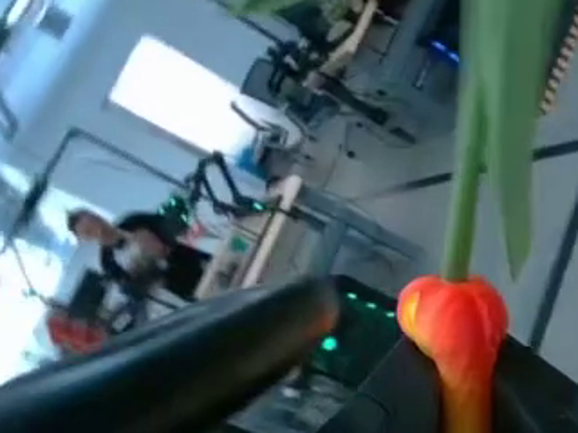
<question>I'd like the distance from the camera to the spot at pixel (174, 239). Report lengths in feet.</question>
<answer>11 ft</answer>
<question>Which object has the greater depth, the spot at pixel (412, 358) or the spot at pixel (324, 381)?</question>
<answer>The spot at pixel (324, 381)</answer>
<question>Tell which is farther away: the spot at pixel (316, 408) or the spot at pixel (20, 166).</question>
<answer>The spot at pixel (20, 166)</answer>
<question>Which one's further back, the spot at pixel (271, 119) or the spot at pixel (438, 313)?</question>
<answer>The spot at pixel (271, 119)</answer>
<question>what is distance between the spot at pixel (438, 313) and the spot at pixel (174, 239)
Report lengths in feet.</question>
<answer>11 ft</answer>
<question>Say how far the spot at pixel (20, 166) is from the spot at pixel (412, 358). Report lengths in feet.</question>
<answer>13 ft</answer>
